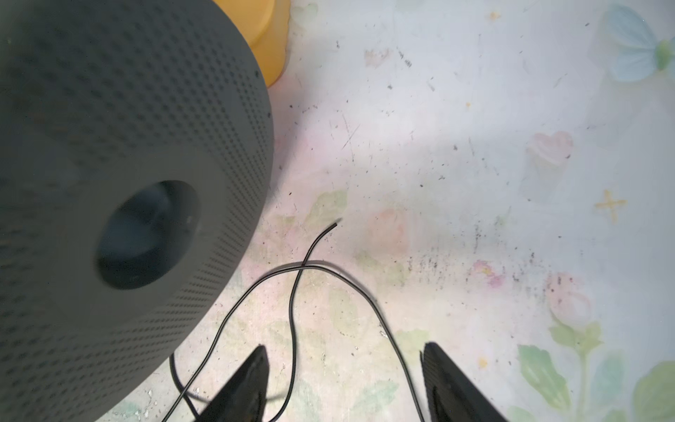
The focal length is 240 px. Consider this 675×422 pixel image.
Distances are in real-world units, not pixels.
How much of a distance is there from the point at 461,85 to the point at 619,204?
0.17 m

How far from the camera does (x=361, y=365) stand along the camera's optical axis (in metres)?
0.21

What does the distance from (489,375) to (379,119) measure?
0.24m

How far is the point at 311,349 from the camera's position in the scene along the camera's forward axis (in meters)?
0.22

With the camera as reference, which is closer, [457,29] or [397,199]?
[397,199]

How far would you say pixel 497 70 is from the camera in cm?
24.4

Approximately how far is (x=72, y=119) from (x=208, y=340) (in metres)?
0.22

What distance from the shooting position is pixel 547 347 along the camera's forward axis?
0.20 meters

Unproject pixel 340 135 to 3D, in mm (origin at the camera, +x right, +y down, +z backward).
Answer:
(-3, -83, -249)

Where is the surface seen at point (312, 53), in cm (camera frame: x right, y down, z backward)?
(-3.5, -17.7, -26.9)

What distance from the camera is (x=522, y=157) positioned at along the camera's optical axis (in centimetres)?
22.7

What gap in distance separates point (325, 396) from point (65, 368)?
0.572 feet

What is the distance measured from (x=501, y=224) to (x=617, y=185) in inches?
4.27

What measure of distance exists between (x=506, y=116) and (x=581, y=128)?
68 millimetres

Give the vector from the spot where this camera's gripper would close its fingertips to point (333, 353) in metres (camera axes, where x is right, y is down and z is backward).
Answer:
(-0.008, 0.061, -0.120)

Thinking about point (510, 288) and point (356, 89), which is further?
point (356, 89)

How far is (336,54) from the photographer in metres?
0.27

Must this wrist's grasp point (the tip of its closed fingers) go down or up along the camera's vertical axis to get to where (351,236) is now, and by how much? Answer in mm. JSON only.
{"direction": "up", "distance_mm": 36}

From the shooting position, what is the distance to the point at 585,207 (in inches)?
8.43

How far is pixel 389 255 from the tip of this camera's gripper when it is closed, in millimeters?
138

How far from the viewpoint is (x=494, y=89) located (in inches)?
9.50

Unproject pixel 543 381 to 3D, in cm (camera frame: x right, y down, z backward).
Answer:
(16.5, 12.3, -19.5)

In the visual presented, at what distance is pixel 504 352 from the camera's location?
0.660 feet

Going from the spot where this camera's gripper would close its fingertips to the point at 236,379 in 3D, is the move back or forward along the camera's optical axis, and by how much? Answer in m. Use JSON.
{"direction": "back", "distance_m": 0.019}
